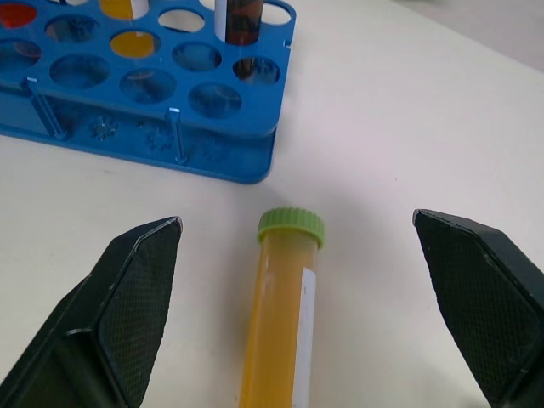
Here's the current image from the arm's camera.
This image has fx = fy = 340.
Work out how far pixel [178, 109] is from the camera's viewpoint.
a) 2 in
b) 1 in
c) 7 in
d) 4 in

c) 7 in

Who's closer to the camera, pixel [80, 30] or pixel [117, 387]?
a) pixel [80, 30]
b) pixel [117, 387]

b) pixel [117, 387]

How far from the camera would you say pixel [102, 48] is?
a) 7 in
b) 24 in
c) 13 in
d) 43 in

a) 7 in

